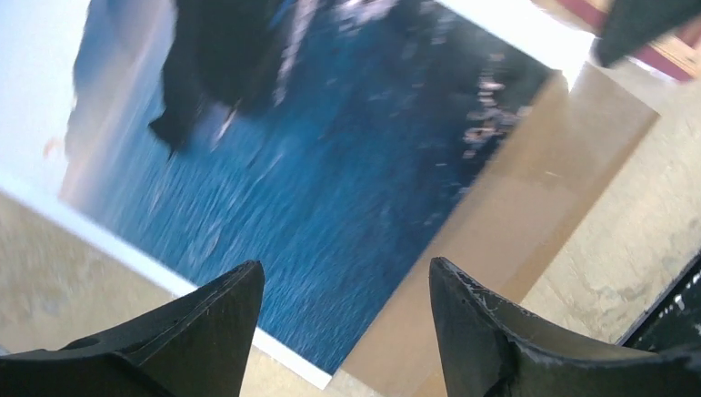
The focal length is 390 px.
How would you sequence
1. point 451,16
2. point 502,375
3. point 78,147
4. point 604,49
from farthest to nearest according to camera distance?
point 78,147 > point 451,16 > point 604,49 > point 502,375

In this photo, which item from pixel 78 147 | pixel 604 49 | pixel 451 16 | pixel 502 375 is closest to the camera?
pixel 502 375

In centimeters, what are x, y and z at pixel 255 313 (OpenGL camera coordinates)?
(-3.4, -4.1, -13.9)

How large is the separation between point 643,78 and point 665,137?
0.157 feet

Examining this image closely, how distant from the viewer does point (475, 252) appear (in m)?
0.30

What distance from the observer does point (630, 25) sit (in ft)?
0.55

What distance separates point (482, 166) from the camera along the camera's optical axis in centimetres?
29.5

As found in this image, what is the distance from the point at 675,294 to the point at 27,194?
0.52 metres

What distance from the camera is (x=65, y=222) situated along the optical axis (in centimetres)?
32.1

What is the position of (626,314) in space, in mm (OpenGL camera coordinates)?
(221, -93, -300)

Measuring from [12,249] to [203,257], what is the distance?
16.0 centimetres

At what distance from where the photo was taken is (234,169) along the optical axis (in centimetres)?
30.8

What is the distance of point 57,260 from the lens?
0.33 meters

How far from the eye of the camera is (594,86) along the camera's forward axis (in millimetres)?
285

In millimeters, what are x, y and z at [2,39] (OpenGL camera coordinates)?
(-268, 122, -312)

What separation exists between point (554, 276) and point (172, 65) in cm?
33.9

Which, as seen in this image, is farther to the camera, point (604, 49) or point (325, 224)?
point (325, 224)

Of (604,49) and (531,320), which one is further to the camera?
(604,49)

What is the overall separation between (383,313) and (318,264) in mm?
65

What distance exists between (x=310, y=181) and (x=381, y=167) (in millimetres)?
56

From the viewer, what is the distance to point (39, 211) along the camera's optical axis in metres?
0.32

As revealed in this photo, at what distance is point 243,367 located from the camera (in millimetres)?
123

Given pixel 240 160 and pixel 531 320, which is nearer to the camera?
pixel 531 320
